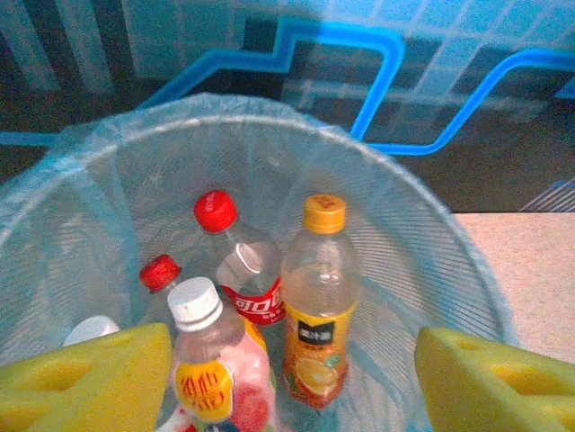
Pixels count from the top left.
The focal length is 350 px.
To center the white-capped pink-label bottle @ column 211, row 360 on the gripper's axis, what sideways and vertical motion is required?
(A) 4.9 cm to the left, 10.2 cm down (B) 4.9 cm to the left, 10.2 cm up (C) 4.9 cm to the right, 10.2 cm down (D) 4.9 cm to the right, 10.2 cm up
A
So how far away from us is the bin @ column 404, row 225 in this picture?
(A) 23.0 cm (B) 47.8 cm
A
Which one are the fingertips closer to: the orange-capped bottle @ column 321, row 297 or the red-capped bottle @ column 235, row 261?
(A) the orange-capped bottle (B) the red-capped bottle
A
sideways move needed to align with the bin?
(A) 7.3 cm to the right (B) 7.3 cm to the left
A
